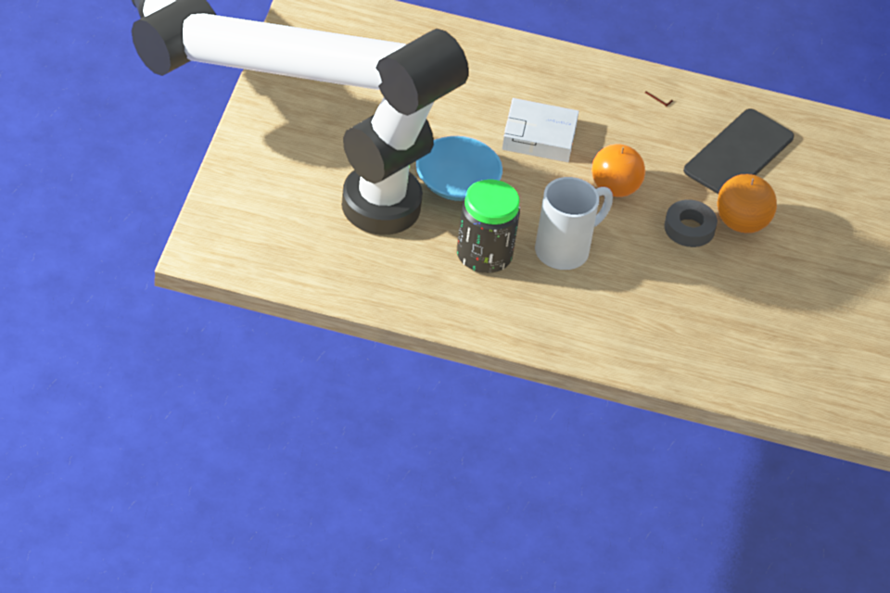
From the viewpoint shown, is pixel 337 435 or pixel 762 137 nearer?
pixel 762 137

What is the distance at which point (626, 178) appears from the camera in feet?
12.900

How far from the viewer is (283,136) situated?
399.1 cm

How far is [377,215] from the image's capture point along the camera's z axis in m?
3.865

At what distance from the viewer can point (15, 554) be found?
4.462 m

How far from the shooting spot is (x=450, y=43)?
12.105 feet

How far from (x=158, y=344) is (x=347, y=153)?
1.001 metres

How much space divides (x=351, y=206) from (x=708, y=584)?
99.2cm

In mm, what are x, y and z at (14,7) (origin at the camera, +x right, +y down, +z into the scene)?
(-723, -485, 5227)

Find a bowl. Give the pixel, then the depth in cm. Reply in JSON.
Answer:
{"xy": [458, 166], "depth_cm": 397.9}

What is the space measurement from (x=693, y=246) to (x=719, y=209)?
57 millimetres

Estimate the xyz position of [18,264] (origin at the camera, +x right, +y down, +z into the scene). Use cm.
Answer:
(-66.3, -5.0, 483.8)

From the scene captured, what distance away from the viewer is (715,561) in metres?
4.575

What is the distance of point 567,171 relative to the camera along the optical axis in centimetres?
399.7

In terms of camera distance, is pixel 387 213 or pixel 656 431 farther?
pixel 656 431

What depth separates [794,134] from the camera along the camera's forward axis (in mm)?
4074

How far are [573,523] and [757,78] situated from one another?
1042mm

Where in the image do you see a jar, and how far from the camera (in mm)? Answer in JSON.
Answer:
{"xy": [489, 226], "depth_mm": 3798}

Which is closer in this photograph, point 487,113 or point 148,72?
point 487,113
